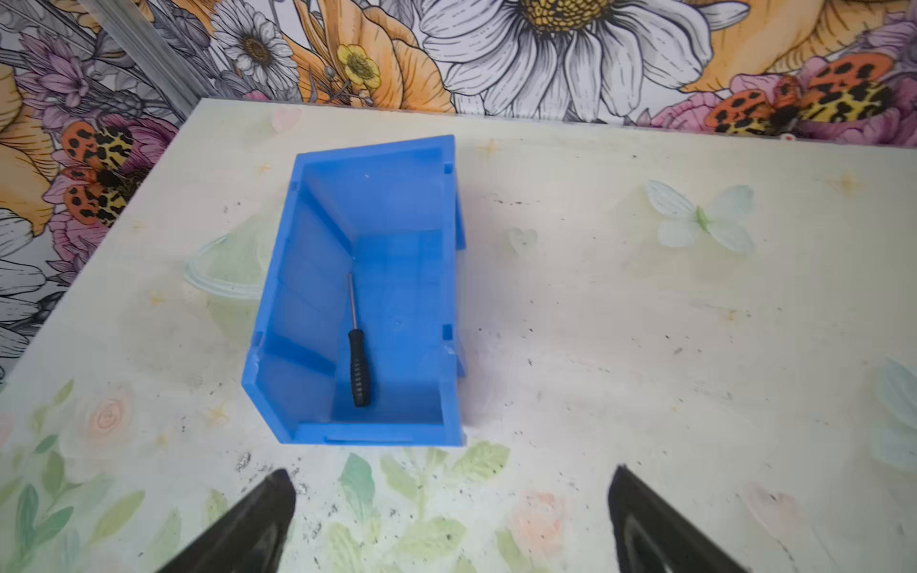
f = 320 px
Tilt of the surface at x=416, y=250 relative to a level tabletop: 0°
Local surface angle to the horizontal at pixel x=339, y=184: 86°
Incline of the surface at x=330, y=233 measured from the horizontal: 88°
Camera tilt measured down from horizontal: 64°
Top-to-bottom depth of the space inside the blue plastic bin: 11.0 cm
